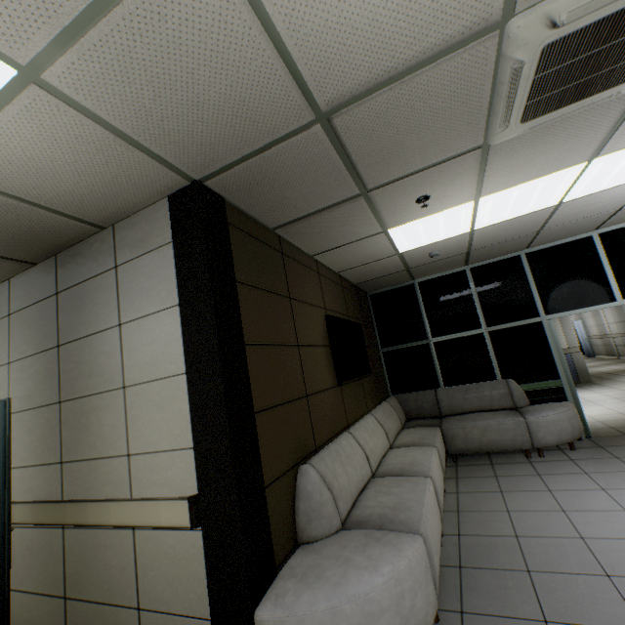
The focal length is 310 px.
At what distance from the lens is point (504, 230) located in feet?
14.7

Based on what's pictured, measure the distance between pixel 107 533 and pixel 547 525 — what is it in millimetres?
3821

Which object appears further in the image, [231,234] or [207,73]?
[231,234]

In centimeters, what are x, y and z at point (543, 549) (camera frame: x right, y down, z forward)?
(197, 202, 267)

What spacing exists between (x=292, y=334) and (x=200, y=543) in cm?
175

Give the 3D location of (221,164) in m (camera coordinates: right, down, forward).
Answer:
(-0.62, -1.01, 2.13)

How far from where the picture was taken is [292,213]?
9.64ft

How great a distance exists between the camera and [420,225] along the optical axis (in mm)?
3744

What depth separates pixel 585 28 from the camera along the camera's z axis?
1.58 meters

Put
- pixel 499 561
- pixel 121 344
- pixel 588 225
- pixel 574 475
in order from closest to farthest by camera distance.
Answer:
pixel 121 344
pixel 499 561
pixel 574 475
pixel 588 225

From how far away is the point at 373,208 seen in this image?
124 inches

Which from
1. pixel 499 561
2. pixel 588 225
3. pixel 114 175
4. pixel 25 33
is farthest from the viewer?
pixel 588 225

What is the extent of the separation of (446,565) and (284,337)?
2.42 meters

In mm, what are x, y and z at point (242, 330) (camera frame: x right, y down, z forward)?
(-515, 133, 2305)

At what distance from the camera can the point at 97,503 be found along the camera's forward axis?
2289 millimetres

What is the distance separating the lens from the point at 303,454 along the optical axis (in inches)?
107

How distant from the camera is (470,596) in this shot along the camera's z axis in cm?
232

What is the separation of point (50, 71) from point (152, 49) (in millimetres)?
468

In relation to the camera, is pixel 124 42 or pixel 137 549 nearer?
pixel 124 42

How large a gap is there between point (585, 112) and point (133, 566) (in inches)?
179

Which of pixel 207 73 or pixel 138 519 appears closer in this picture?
pixel 207 73

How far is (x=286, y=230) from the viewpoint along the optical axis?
327 cm

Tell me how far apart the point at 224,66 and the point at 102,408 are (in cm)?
247
